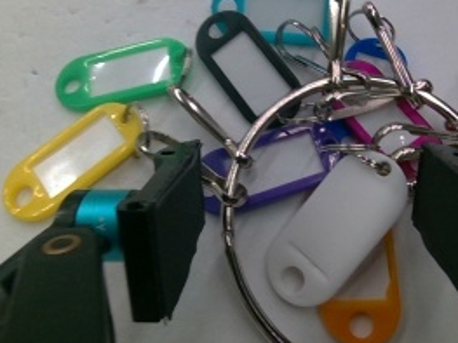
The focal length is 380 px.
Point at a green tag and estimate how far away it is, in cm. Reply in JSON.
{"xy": [122, 75], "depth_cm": 13.3}
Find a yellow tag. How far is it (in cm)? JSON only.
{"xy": [93, 145], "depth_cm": 12.2}
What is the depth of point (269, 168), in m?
0.12
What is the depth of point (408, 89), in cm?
12.1
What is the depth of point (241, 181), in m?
0.12
